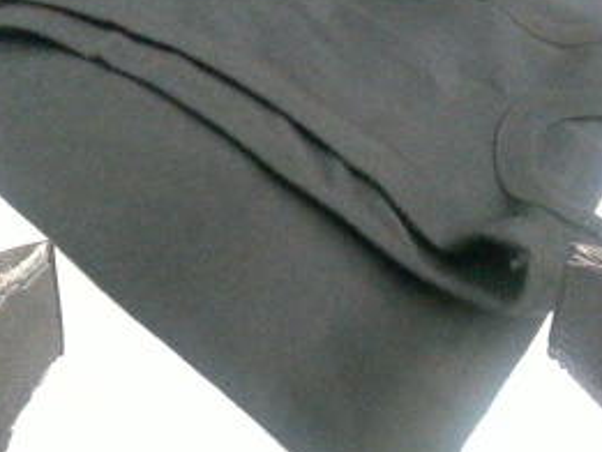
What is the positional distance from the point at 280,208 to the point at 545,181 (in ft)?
0.370

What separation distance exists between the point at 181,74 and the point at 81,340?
4.38 inches

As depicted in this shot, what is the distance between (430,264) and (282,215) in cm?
5.1

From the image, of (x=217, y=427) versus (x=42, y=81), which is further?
(x=42, y=81)

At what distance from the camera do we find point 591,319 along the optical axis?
8.3 centimetres

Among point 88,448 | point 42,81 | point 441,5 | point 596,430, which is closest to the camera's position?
point 88,448

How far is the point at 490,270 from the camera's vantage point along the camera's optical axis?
0.519ft

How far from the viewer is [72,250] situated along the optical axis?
14.3cm

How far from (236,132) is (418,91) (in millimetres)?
90

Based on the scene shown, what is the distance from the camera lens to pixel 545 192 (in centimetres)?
20.4

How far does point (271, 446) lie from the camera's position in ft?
0.418

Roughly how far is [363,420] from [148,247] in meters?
0.079

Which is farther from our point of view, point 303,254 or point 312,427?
point 303,254

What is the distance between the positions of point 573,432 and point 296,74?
0.160 meters

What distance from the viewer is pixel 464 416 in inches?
5.71

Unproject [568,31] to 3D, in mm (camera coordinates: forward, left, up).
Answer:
(273, -140, 102)

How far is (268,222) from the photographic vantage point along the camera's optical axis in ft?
0.544

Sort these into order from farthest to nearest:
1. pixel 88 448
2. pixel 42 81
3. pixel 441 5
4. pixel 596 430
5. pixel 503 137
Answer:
pixel 441 5 > pixel 503 137 > pixel 42 81 > pixel 596 430 > pixel 88 448

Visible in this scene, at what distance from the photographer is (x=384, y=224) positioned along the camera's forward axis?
6.97 inches

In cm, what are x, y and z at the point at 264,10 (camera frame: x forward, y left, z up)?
(23.2, 1.8, 10.1)

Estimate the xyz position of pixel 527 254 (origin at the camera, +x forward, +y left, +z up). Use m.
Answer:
(0.135, -0.058, -0.007)

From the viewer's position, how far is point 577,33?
0.271 m

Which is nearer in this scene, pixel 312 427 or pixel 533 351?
pixel 312 427
